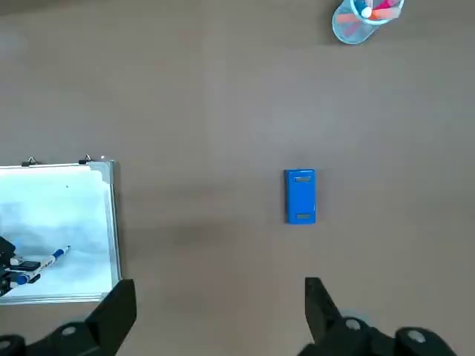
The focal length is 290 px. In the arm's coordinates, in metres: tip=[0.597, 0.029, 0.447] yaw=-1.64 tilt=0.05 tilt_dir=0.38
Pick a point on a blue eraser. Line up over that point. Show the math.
Blue eraser: pixel (300, 181)
Spot straight below the gripper: (239, 190)
Offset right in the picture ~ 0.118 m
Offset up in the picture ~ 0.021 m
Picture right, in the arm's axes = (cos(yaw), sin(yaw)) = (cos(-1.64), sin(-1.64)) = (-0.069, -0.998)
Picture up, in the arm's axes = (-sin(yaw), cos(yaw)) = (0.998, -0.069)
Move = offset right * picture right + offset up * picture up = 0.118 * (-0.069, -0.998) + 0.021 * (0.998, -0.069) = (0.013, -0.119) m
Goal = tip + move = (0.597, 0.029) + (0.013, -0.119) = (0.610, -0.090) m
Length of the move = sqrt(0.013**2 + (-0.119)**2) = 0.120 m
Lined up already (within 0.02 m)? 0.120 >= 0.02, so no
